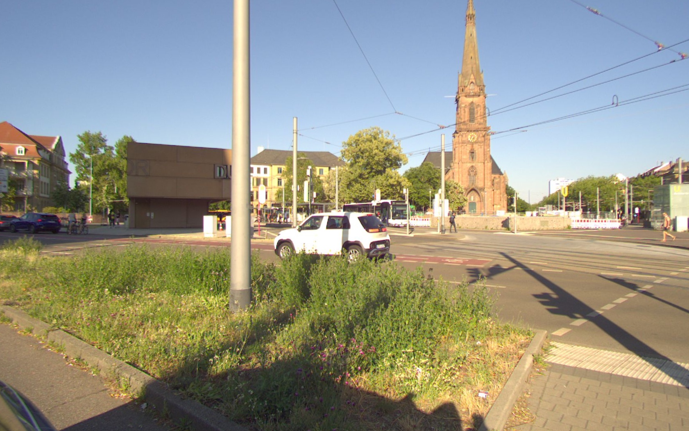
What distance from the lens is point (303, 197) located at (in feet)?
91.8

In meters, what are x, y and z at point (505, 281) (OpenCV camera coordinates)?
(3.69, 1.47, 9.33)

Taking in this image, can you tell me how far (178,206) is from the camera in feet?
135

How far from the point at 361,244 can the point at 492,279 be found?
366 cm

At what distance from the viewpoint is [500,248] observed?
62.7 feet

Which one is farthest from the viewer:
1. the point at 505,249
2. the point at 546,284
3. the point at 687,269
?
the point at 505,249

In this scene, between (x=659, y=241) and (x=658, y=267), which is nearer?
(x=658, y=267)

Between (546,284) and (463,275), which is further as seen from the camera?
(463,275)

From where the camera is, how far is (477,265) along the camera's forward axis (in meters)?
12.3

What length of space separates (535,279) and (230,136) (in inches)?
301

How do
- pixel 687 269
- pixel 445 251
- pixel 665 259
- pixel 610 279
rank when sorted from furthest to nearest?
pixel 445 251
pixel 665 259
pixel 687 269
pixel 610 279

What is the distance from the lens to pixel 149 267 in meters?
8.60

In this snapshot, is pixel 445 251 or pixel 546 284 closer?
pixel 546 284

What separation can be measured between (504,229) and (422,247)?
79.6 ft

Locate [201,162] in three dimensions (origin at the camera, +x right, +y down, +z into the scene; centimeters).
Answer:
(-1349, -487, 3861)

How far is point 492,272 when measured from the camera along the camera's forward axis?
431 inches

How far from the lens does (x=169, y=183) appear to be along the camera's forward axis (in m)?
37.5

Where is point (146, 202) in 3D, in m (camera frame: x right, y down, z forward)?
(-19.26, -1.23, 39.98)

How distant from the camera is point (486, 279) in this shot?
9606mm

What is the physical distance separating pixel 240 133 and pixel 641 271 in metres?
11.0

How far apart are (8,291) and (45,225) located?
99.1 ft

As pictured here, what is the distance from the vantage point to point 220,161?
39348mm

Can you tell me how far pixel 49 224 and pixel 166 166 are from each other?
389 inches
